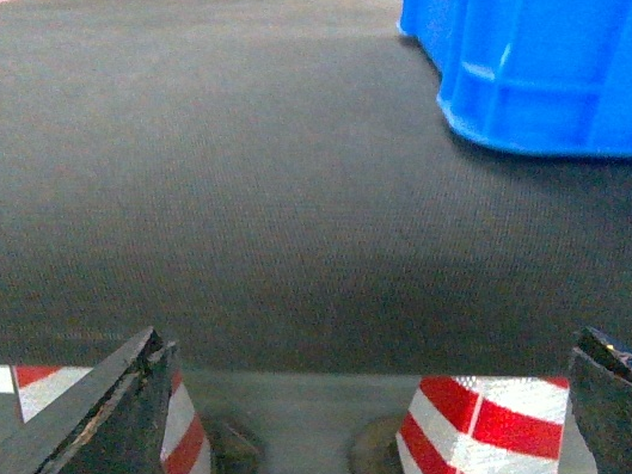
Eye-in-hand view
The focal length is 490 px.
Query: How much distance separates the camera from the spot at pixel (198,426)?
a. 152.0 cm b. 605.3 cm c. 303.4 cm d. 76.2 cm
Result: d
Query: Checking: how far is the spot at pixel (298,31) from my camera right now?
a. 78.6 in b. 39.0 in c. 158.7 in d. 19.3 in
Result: d
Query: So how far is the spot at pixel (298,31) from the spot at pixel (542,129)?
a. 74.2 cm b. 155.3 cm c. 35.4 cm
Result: c
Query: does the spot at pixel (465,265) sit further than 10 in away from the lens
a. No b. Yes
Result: a
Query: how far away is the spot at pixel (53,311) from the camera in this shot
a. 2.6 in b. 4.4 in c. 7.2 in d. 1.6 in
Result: c
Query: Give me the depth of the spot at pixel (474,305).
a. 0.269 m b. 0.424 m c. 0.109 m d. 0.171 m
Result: d
